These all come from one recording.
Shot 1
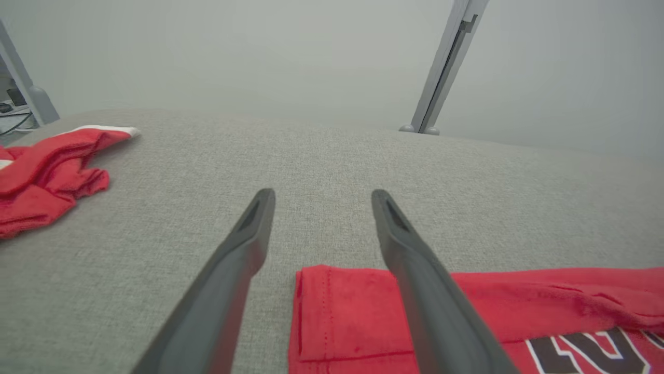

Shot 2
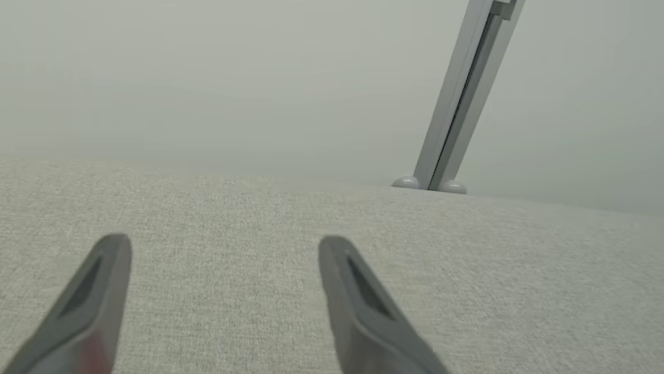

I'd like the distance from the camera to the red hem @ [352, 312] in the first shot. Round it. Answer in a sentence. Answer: In camera coordinates, the red hem @ [352, 312] in the first shot has a depth of 14 cm.
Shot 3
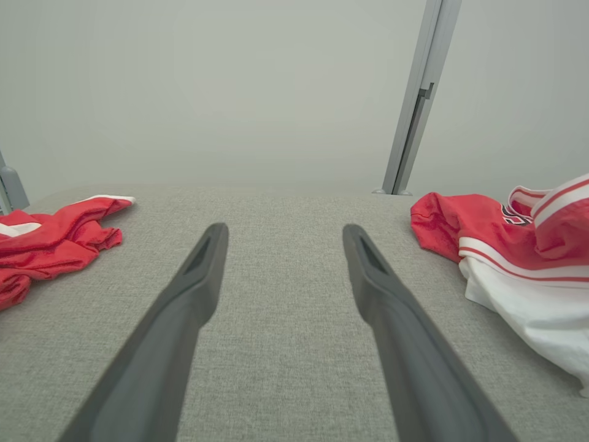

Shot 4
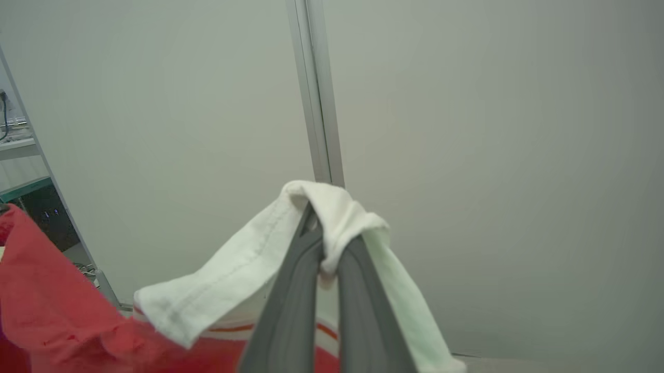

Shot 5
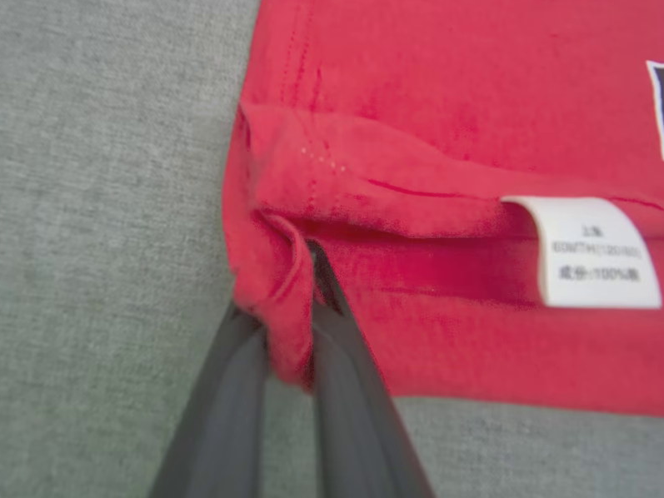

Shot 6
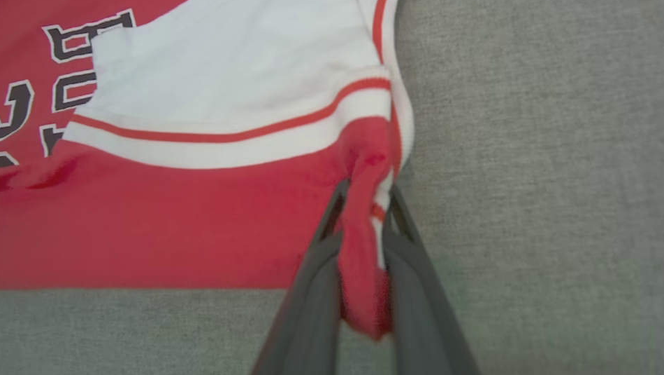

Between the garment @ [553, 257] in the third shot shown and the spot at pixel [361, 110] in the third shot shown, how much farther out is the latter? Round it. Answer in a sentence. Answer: Depth-wise, the spot at pixel [361, 110] in the third shot shown exceeds the garment @ [553, 257] in the third shot shown by 44 cm.
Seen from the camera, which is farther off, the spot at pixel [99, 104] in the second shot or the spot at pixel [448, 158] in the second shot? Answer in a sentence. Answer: Out of the spot at pixel [99, 104] in the second shot and the spot at pixel [448, 158] in the second shot, the one further from the camera is the spot at pixel [448, 158] in the second shot.
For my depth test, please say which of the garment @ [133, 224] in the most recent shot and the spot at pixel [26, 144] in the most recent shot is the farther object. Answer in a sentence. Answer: Comparing how far the garment @ [133, 224] in the most recent shot and the spot at pixel [26, 144] in the most recent shot are from the camera, the farther is the spot at pixel [26, 144] in the most recent shot.
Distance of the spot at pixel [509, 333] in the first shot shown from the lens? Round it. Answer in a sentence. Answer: The estimated depth of the spot at pixel [509, 333] in the first shot shown from the camera is 15 cm.
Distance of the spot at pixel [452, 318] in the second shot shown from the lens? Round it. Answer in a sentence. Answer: The z-distance from the camera to the spot at pixel [452, 318] in the second shot shown is 28 cm.
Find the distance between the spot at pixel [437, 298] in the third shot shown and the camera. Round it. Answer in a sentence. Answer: The depth of the spot at pixel [437, 298] in the third shot shown is 27 cm.
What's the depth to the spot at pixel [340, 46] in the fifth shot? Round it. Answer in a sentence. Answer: The range from the camera to the spot at pixel [340, 46] in the fifth shot is 12 cm.
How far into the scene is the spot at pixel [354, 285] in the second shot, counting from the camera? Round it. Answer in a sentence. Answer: The depth of the spot at pixel [354, 285] in the second shot is 9 cm.
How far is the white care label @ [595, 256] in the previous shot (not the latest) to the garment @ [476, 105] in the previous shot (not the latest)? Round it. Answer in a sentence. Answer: The actual distance between the white care label @ [595, 256] in the previous shot (not the latest) and the garment @ [476, 105] in the previous shot (not the latest) is close to 6 cm.
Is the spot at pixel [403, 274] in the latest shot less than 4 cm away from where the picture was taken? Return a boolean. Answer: false
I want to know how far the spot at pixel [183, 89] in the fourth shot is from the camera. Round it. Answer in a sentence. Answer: In camera coordinates, the spot at pixel [183, 89] in the fourth shot has a depth of 60 cm.
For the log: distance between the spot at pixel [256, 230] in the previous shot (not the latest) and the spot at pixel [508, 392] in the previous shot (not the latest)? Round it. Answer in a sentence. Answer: A string stretched from the spot at pixel [256, 230] in the previous shot (not the latest) to the spot at pixel [508, 392] in the previous shot (not the latest) would measure 8 cm.
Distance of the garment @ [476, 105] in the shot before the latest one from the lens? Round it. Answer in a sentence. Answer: The depth at the garment @ [476, 105] in the shot before the latest one is 13 cm.
